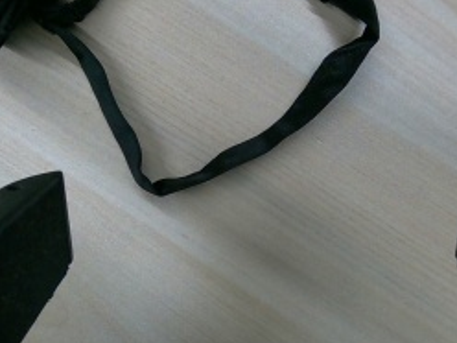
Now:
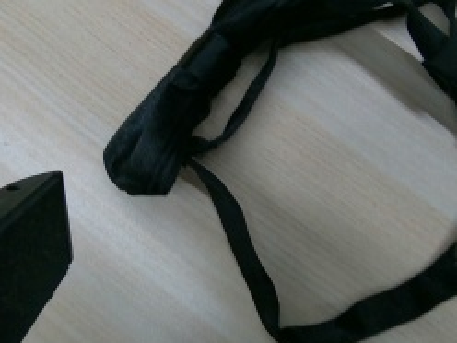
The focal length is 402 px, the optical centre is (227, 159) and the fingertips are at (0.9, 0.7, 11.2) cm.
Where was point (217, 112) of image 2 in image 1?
out of view
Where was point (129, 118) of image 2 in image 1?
out of view
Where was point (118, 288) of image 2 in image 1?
out of view
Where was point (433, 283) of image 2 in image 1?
[283, 124]
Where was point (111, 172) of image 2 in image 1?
out of view
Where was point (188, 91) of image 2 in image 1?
out of view
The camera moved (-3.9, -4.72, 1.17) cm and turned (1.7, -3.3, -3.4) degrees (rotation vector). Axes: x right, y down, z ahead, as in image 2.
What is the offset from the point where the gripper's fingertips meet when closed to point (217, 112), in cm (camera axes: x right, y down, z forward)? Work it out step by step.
Same point in image 1: out of view, so can't triangulate
Depth by eye ≈ 14.5 cm
Right of the camera = (x - centre x) · depth / focal length = (217 - 227) · 14.5 / 402 = -0.4 cm
Down from the camera = (y - centre y) · depth / focal length = (112 - 159) · 14.5 / 402 = -1.7 cm
From the fingertips = (right, down, depth) - fingertips = (-0.4, -1.7, 14.5) - (0.9, 0.7, 11.2) = (-1.3, -2.4, 3.3) cm
Between the fingers? no
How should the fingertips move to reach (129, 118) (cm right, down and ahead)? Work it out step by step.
Same point in image 1: out of view, so can't triangulate
Depth by eye ≈ 13.1 cm
Right of the camera = (x - centre x) · depth / focal length = (129 - 227) · 13.1 / 402 = -3.2 cm
Down from the camera = (y - centre y) · depth / focal length = (118 - 159) · 13.1 / 402 = -1.3 cm
From the fingertips = (right, down, depth) - fingertips = (-3.2, -1.3, 13.1) - (0.9, 0.7, 11.2) = (-4.1, -2.0, 1.9) cm
Between the fingers? no
